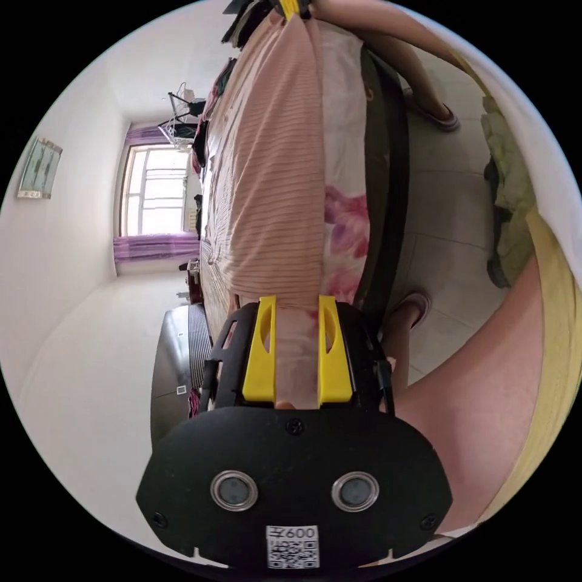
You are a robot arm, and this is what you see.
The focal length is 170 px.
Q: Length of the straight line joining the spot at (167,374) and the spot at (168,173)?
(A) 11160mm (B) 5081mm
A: B
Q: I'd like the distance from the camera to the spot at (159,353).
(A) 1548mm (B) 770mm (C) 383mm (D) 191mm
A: A
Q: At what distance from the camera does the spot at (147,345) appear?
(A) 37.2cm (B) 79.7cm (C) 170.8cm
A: C
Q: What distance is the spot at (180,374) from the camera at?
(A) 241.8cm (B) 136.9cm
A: B
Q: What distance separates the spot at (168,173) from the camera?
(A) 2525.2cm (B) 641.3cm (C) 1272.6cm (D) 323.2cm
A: D
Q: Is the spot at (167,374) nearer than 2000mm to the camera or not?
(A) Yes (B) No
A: A
